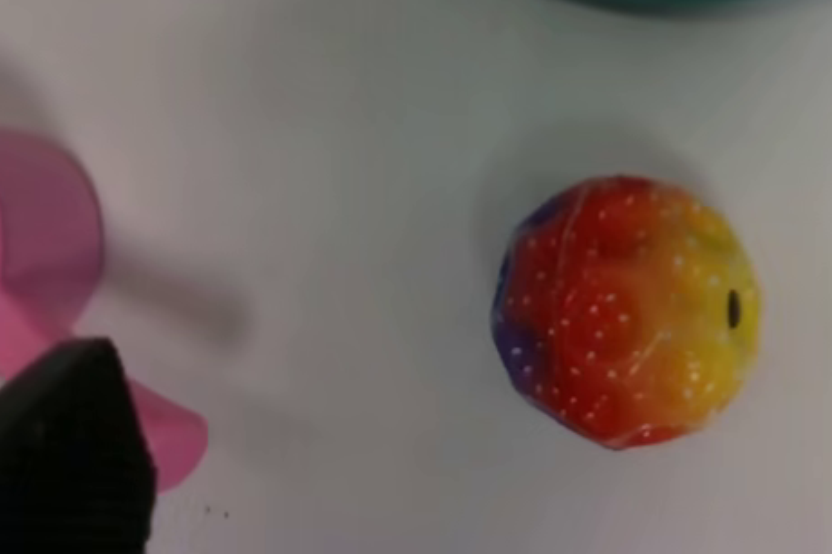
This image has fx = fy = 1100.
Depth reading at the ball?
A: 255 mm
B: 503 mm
A

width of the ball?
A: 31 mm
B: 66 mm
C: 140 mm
B

